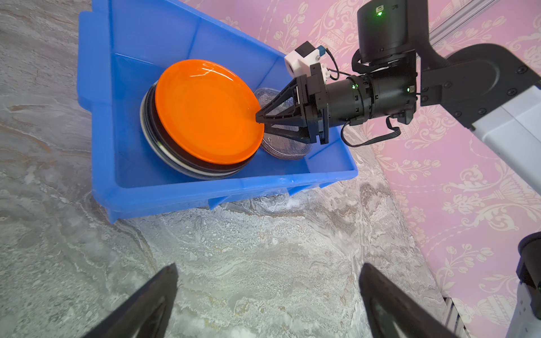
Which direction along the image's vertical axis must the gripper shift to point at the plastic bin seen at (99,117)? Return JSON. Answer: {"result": "up"}
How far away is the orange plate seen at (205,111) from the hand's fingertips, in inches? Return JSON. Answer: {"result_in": 8.8}
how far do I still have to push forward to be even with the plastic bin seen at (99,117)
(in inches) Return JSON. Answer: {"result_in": 2.9}
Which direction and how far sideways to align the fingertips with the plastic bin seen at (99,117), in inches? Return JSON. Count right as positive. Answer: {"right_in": -4.7}
